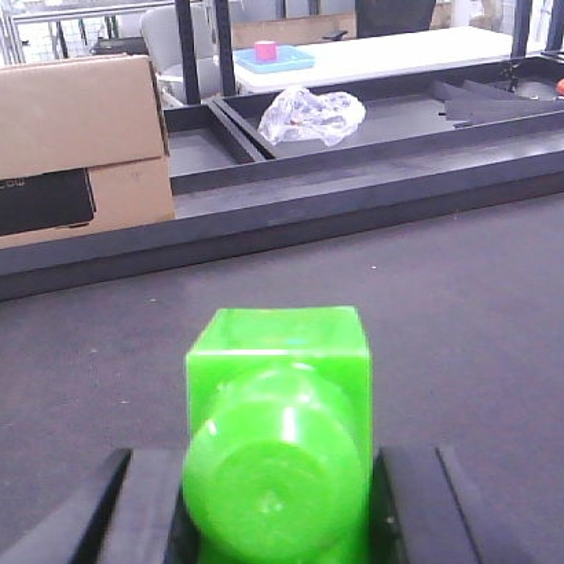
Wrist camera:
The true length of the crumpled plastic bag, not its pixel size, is 280 mm.
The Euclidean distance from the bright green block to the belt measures 802 mm.
